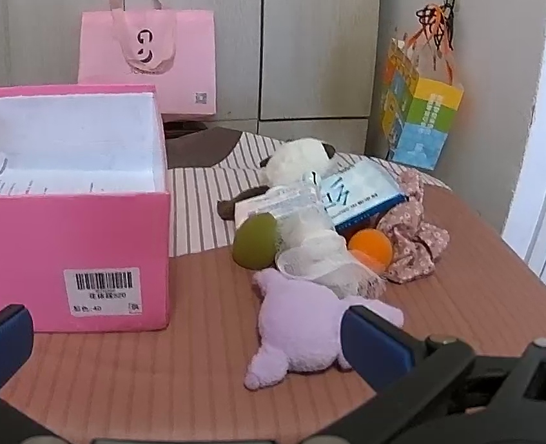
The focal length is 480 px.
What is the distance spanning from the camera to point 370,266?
15.46 inches

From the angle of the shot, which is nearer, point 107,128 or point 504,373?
point 504,373

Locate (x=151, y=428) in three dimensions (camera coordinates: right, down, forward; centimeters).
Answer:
(-6.6, 12.1, 25.6)

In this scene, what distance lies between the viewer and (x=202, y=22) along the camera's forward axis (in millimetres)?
1039

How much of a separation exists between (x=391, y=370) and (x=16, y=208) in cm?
23.7

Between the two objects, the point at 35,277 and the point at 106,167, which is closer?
the point at 35,277

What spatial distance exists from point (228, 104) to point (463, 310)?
981 mm

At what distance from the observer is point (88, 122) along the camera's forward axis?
20.19 inches

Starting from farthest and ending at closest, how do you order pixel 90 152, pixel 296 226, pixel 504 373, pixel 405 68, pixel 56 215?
1. pixel 405 68
2. pixel 90 152
3. pixel 296 226
4. pixel 56 215
5. pixel 504 373

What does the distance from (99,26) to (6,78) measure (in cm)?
28.6

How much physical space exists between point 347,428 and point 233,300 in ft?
1.014

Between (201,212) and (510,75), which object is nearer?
(201,212)

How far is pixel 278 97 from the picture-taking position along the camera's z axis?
1.282 metres

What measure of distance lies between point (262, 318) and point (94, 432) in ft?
0.439

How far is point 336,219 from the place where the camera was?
433 millimetres

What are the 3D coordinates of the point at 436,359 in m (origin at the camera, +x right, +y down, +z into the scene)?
(0.034, 0.027, 0.091)

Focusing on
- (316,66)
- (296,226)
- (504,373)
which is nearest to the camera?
(504,373)

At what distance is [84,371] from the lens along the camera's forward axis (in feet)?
0.937

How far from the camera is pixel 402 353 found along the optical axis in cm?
10.5

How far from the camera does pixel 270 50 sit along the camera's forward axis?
1210mm

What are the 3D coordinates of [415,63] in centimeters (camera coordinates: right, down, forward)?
(30.8, -32.1, 94.1)

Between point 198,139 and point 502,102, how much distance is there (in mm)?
576

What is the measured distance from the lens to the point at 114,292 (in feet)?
0.994
